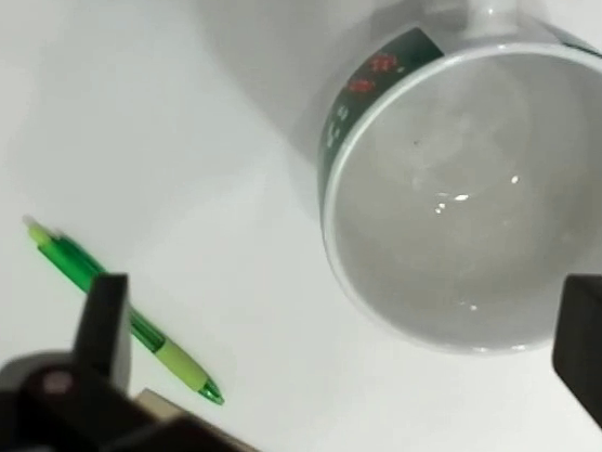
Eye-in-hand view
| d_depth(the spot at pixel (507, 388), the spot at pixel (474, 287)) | 2.9 inches. |
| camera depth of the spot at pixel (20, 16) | 12.7 inches. |
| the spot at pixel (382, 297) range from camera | 12.3 inches. |
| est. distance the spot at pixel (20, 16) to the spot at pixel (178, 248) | 5.1 inches. |
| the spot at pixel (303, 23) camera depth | 13.0 inches. |
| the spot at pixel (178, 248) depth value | 14.9 inches. |
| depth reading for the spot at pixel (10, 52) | 12.9 inches. |
